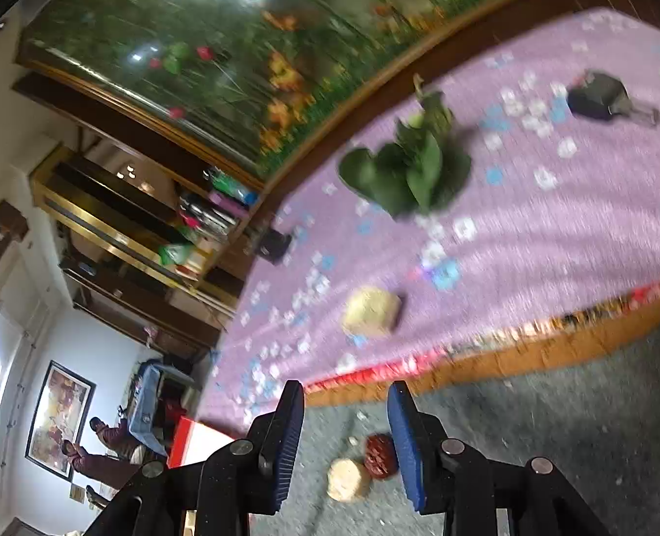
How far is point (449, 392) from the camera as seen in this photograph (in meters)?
0.15

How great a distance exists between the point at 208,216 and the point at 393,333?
1.91 meters

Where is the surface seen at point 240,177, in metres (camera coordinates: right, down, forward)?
(-0.470, -0.488, 1.498)

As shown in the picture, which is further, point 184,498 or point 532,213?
point 532,213

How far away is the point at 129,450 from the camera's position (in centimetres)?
259.7

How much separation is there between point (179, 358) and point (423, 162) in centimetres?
477.7

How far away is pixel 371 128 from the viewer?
0.56m

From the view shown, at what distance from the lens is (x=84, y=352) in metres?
3.77

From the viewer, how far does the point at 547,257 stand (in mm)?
149

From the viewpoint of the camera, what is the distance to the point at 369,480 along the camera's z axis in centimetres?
15.2

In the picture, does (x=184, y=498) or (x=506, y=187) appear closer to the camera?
(x=184, y=498)

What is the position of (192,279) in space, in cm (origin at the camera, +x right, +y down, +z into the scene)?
(-103.6, 5.9, 210.8)

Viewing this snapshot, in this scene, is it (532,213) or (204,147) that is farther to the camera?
(204,147)

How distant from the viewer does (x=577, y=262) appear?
5.10 inches

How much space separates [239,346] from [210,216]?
1.59 metres

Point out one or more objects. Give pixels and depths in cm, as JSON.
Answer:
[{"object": "red date", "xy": [381, 455], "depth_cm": 14.9}, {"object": "grey mat", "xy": [582, 455], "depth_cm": 7.5}]

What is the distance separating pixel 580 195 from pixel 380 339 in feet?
0.62

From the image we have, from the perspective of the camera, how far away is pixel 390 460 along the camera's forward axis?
5.73 inches
